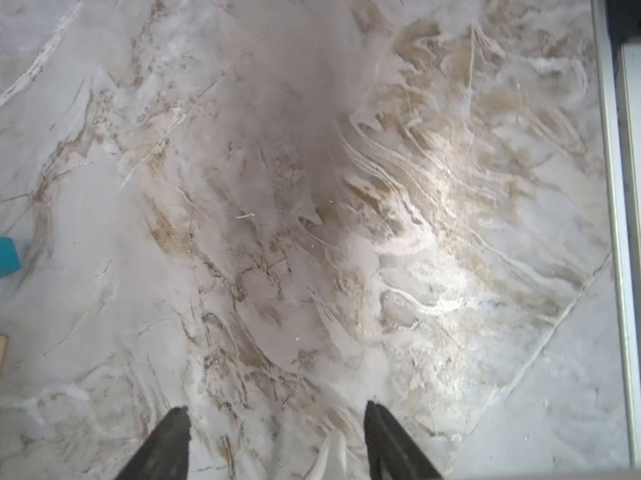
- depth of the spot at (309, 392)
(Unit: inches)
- 10.5 inches.
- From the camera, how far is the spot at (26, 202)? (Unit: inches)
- 10.0 inches.
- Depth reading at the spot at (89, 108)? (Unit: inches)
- 10.5 inches.
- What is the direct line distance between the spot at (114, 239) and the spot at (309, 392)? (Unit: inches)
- 8.4 inches.
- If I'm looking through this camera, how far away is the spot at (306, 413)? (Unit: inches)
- 10.4 inches.
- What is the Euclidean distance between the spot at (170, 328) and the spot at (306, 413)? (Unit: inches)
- 5.3 inches.
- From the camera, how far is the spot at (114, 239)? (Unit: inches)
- 10.2 inches.
